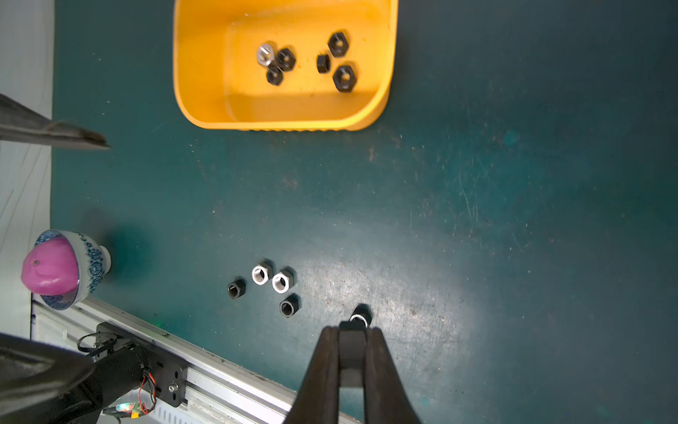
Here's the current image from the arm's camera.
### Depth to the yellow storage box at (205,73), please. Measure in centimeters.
approximately 29.6 cm

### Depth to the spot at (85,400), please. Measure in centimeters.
approximately 30.0 cm

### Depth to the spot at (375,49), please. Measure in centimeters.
approximately 26.9 cm

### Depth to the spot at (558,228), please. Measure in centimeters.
approximately 22.8 cm

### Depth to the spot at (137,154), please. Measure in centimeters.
approximately 38.7 cm

